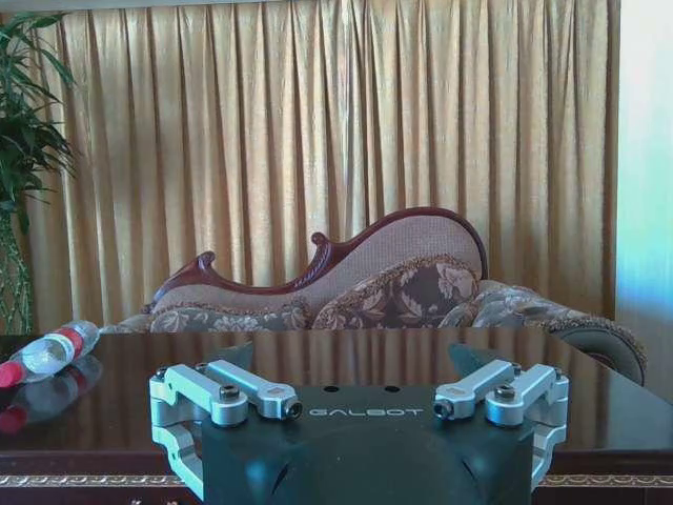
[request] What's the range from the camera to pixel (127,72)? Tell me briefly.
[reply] 2.51 metres or so.
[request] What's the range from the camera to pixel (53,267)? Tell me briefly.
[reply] 2.61 metres or so.
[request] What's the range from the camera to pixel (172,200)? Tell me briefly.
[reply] 2.58 metres or so.
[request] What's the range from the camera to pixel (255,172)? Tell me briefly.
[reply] 2.53 metres or so.
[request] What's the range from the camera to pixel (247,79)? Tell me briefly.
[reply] 2.49 metres or so.
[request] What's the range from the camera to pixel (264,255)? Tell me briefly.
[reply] 2.56 metres or so.
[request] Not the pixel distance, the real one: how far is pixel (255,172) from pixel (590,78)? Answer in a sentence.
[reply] It comes to 2.11 metres.
